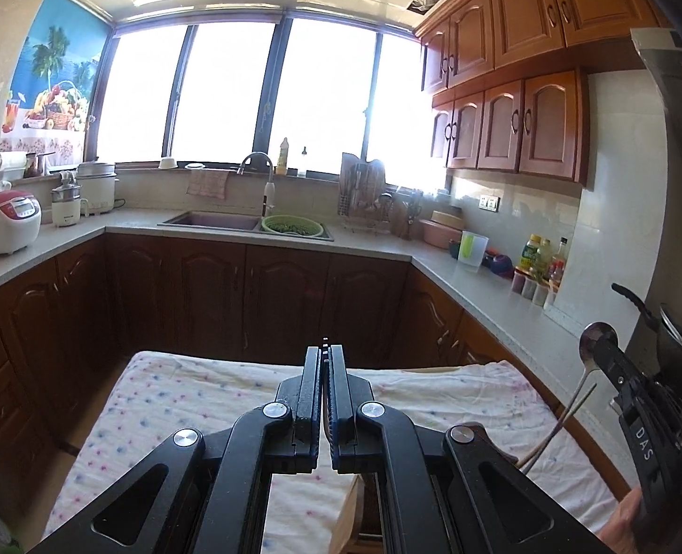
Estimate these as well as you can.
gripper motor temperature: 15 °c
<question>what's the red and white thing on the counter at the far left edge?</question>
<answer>it looks like a rice cooker.</answer>
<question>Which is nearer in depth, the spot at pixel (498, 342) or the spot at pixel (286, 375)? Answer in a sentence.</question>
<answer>Looking at the spot at pixel (498, 342) and the spot at pixel (286, 375), what sits nearer the lens is the spot at pixel (286, 375).</answer>
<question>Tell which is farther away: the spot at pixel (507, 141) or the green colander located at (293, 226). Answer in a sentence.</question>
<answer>Of the pair the spot at pixel (507, 141) and the green colander located at (293, 226), the one farther out is the green colander located at (293, 226).</answer>
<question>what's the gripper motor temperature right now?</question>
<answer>15 °c</answer>
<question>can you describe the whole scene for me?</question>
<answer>it's a home kitchen with dark reddish-brown wooden cabinets and a pale counter running around under bright windows. a surface covered with a flowery white cloth sits in the middle, with black gripper jaws in front of it. a hand holding another black device and part of a pan show up on the right.</answer>
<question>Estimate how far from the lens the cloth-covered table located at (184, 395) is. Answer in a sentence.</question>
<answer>The distance between the lens and the cloth-covered table located at (184, 395) is 36.5 cm.</answer>
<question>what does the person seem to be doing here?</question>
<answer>they seem to be handling kitchen utensils with a hand-held gripper, maybe while cooking.</answer>
